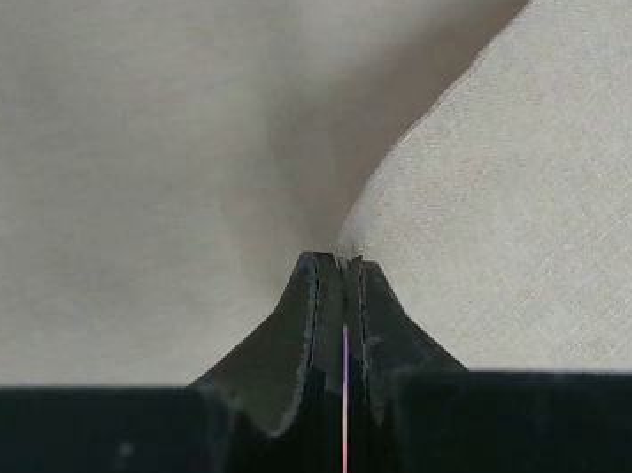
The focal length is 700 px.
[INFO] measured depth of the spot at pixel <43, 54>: 0.169 meters.
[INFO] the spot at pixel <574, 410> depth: 0.033 meters.
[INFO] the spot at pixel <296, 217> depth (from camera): 0.195 meters.
